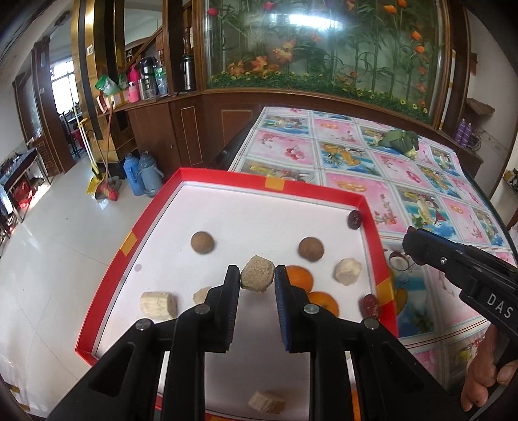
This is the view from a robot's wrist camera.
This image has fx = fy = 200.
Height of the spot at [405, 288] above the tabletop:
0 millimetres.
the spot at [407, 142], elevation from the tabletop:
44 millimetres.
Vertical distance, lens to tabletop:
178 millimetres.
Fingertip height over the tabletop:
60 millimetres.
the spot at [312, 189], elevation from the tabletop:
26 millimetres.
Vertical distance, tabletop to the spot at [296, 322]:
96 millimetres.
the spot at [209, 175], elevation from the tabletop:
28 millimetres.
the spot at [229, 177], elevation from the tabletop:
28 millimetres.
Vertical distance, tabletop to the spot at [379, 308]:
16 millimetres.
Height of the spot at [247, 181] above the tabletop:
25 millimetres.
